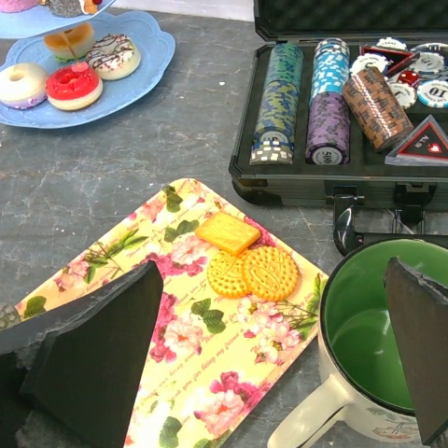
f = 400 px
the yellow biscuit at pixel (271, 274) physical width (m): 0.046
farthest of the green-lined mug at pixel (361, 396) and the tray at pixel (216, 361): tray
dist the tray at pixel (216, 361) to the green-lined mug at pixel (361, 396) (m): 0.150
